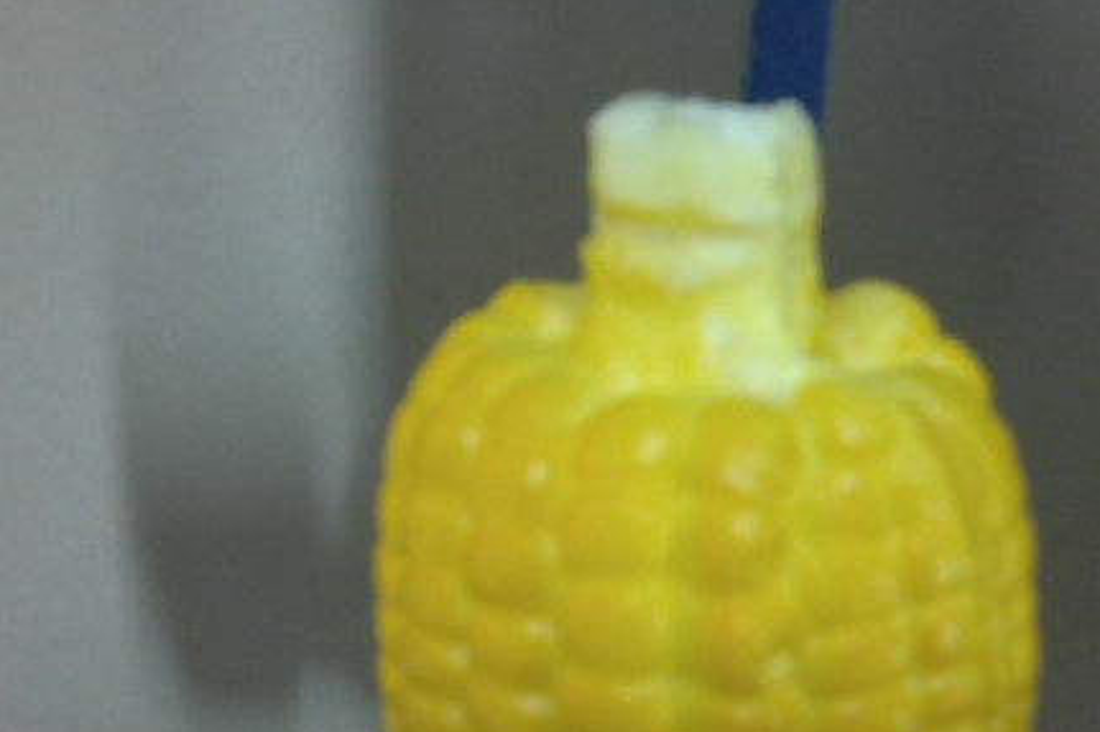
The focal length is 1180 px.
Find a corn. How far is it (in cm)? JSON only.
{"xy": [703, 628], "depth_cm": 9.0}
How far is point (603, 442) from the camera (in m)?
0.094
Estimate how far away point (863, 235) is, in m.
0.147
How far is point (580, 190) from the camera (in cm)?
14.5
